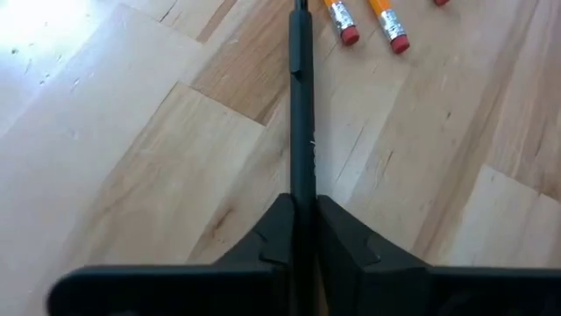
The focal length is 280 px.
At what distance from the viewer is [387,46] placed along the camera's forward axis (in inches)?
4.74

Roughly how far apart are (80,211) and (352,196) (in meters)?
0.10

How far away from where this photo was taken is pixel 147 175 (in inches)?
4.05

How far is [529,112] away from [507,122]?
0.01m

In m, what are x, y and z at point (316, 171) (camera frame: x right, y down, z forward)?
(0.012, 0.004, 0.106)

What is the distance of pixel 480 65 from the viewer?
12.0 cm

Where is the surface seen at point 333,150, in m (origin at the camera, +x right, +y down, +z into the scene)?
(0.019, -0.004, 0.108)

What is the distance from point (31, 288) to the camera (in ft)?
0.30

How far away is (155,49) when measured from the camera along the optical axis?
0.378ft

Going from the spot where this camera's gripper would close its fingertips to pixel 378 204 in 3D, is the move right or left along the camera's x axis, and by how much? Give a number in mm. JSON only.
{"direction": "right", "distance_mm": 25}

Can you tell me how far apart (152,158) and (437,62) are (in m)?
0.12

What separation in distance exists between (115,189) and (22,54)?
6.9 cm

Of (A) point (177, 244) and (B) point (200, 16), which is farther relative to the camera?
(B) point (200, 16)

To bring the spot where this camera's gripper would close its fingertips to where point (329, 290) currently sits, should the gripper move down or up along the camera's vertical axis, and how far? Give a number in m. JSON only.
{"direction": "down", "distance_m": 0.018}

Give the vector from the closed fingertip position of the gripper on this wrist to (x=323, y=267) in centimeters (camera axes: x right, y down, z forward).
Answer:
(0.2, 1.3, -2.6)

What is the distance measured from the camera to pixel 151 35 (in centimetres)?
11.7

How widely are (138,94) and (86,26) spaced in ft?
0.13

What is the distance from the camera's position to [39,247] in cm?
9.5

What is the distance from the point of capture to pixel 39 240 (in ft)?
0.32

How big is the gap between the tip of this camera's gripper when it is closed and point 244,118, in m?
0.04

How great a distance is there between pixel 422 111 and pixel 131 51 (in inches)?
4.74

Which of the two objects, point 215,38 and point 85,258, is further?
point 215,38

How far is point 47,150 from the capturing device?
10.3 centimetres

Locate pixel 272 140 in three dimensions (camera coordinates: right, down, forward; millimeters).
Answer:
(-4, -8, 108)

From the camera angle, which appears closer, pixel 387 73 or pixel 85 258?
pixel 85 258
